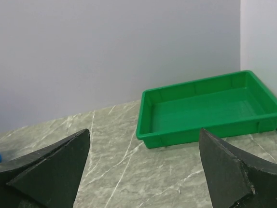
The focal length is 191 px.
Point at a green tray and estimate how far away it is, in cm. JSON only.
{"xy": [209, 109], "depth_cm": 61.0}
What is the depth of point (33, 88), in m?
0.751
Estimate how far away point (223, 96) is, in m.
0.644
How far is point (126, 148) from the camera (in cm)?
56.6
